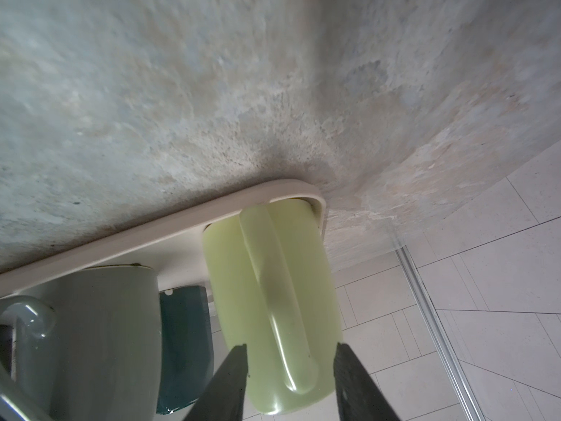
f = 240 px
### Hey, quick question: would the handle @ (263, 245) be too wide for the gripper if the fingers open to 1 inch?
nope

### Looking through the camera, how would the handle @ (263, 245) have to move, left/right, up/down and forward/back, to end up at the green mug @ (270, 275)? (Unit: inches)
right: 0.1 inches / down: 0.5 inches / back: 0.0 inches

